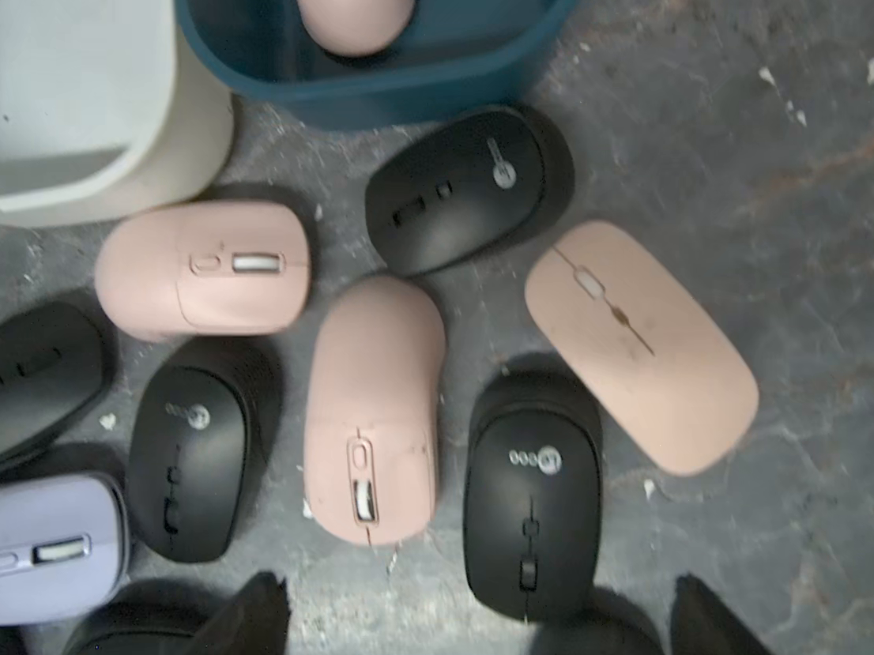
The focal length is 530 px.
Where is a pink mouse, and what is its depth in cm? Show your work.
Position in the image: (197, 267)
Edge pixels: (95, 276), (309, 263)
Apparent span = √((309 − 95)² + (276 − 263)²) = 214 px
Physical span ≈ 9.8 cm
Depth = focal length × physical span / apparent span = 530 × 9.8 / 214 = 24.3 cm
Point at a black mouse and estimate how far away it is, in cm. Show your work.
Position in the image: (476, 185)
Edge pixels: (366, 221), (568, 151)
Apparent span = √((568 − 366)² + (221 − 151)²) = 214 px
Physical span ≈ 9.7 cm
Depth = focal length × physical span / apparent span = 530 × 9.7 / 214 = 24.0 cm
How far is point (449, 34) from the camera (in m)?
0.264
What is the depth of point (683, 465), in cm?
22.5
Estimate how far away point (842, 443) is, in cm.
23.3
